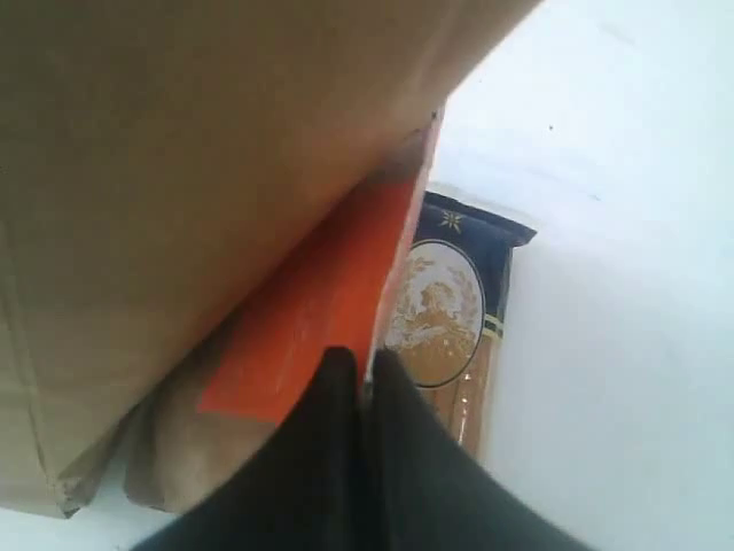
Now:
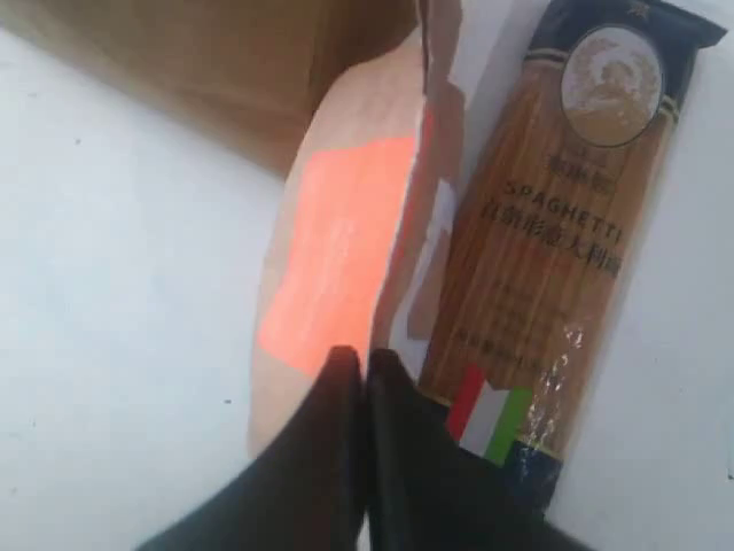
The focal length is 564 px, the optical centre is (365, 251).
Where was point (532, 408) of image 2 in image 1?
out of view
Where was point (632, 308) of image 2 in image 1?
out of view
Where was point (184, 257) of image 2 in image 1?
out of view
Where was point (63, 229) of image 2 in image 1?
out of view
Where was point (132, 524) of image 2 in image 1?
out of view
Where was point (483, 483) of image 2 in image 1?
on the gripper
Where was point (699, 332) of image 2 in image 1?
out of view
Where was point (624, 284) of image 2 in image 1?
hidden
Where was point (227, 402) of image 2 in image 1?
out of view
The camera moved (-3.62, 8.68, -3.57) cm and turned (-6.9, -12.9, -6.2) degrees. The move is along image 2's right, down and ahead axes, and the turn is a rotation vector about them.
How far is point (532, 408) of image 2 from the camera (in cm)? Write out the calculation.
Match in image 1: out of view, so can't triangulate
Depth ≈ 25.0 cm
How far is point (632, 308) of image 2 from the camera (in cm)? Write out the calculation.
Match in image 1: out of view, so can't triangulate
Depth ≈ 28.6 cm
